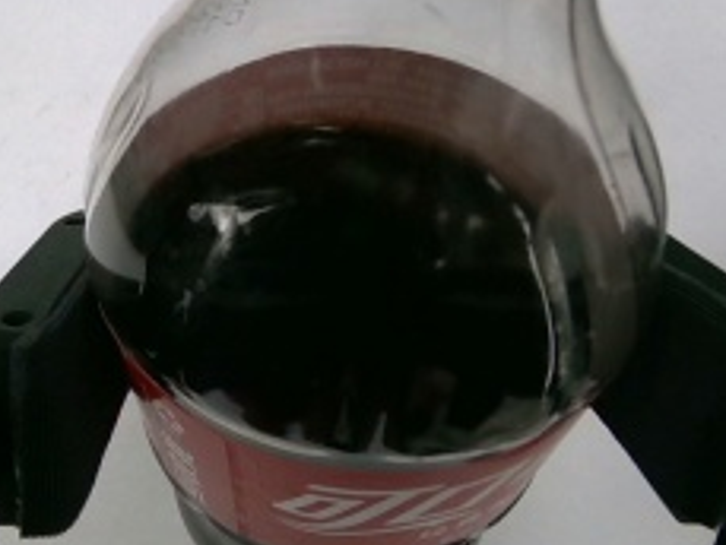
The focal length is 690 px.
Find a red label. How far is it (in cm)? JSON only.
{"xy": [328, 511], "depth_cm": 8.0}
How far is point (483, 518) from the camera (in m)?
0.089
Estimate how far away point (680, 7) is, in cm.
32.8
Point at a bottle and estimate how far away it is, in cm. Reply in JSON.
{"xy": [375, 185], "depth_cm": 6.4}
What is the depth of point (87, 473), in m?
0.087
